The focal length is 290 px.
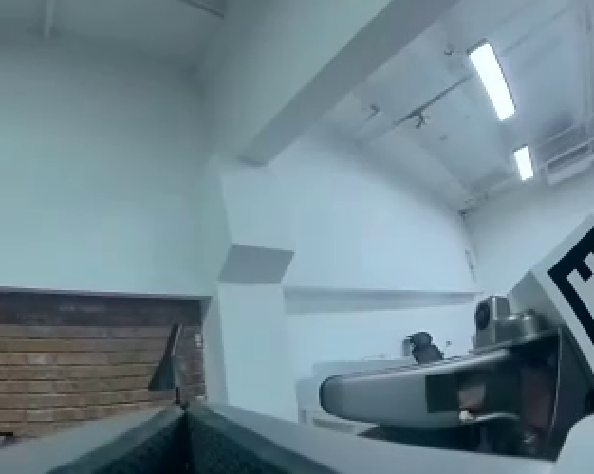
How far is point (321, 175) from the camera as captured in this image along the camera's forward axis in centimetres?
249.2

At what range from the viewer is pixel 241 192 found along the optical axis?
143.1cm

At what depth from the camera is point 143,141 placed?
1.368 meters

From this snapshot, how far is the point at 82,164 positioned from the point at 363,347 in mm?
2297

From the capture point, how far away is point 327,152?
8.955ft

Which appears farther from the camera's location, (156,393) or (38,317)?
(156,393)

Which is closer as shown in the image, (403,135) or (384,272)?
(384,272)

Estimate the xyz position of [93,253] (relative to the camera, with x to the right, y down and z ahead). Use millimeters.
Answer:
(-822, 55, 975)

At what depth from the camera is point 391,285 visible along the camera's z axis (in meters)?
2.644

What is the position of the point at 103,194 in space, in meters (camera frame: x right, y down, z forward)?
(-0.857, -0.220, 1.098)

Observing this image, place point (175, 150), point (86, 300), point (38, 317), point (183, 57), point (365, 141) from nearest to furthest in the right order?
point (38, 317) → point (86, 300) → point (175, 150) → point (183, 57) → point (365, 141)

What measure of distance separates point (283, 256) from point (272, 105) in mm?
751

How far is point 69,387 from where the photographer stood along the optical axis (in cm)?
79.9

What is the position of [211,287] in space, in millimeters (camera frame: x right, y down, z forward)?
(-399, 242, 1325)

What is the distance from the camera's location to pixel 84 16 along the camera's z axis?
1.219m

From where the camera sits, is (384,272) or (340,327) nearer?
(340,327)

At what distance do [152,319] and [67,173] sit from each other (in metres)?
0.814

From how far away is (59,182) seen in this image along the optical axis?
957 mm

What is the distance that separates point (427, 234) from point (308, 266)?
2532mm

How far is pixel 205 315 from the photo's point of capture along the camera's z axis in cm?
135.4

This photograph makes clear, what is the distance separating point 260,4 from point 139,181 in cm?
122.5

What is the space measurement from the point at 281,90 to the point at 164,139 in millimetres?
702

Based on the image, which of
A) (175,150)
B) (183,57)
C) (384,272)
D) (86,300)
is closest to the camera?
(86,300)
